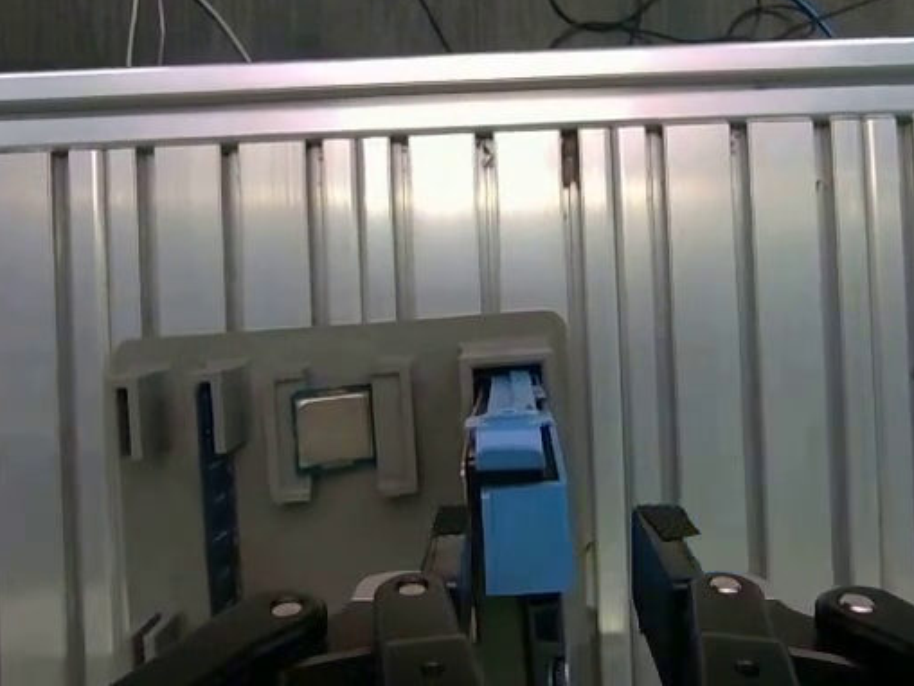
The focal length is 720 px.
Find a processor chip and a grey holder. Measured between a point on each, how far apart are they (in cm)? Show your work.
Processor chip: pixel (331, 429), depth ~ 31.4 cm
Grey holder: pixel (164, 533), depth ~ 32.2 cm
Offset across the image ~ 9.3 cm
Depth offset = 32.2 - 31.4 = 0.8 cm
Distance = sqrt(offset across the image**2 + depth offset**2) = sqrt(9.3**2 + 0.8**2) = 9.3 cm
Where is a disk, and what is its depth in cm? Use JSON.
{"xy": [519, 494], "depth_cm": 17.3}
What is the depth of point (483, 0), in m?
1.189
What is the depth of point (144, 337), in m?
0.326
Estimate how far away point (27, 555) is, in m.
0.330
